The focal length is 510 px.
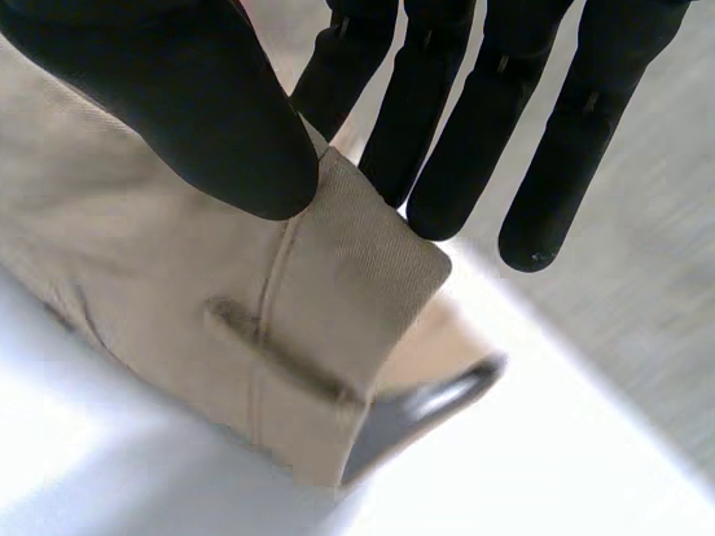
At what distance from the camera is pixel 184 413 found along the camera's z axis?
257 millimetres

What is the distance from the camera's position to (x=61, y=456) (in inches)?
8.67

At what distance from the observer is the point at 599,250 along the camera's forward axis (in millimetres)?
586

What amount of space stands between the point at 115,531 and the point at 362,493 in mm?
124

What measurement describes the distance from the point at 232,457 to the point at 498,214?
0.48 m

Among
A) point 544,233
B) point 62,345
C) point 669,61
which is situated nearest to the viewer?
point 544,233

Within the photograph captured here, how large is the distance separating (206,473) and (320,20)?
648mm

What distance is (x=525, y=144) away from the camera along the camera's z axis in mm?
605

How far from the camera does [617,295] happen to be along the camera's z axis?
58.5cm

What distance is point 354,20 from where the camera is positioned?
0.435ft

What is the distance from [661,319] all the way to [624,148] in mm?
197

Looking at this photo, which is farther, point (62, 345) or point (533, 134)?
point (533, 134)

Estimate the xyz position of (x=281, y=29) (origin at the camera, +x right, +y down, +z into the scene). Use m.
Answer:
(-0.111, -0.351, 0.739)

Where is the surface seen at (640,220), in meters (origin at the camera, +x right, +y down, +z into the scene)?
(0.316, -0.053, 0.557)

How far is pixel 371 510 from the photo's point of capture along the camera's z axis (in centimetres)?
27.9

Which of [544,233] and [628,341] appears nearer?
[544,233]

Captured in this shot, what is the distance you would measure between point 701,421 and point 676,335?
10.2 cm

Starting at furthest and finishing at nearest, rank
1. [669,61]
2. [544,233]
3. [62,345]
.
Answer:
[669,61] > [62,345] > [544,233]

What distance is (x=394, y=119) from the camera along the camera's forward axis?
0.14 metres

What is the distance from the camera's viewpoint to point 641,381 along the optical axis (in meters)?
0.59

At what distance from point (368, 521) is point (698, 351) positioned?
46.5 cm

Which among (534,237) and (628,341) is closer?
(534,237)

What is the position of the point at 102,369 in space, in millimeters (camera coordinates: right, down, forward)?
(-123, 49, 250)
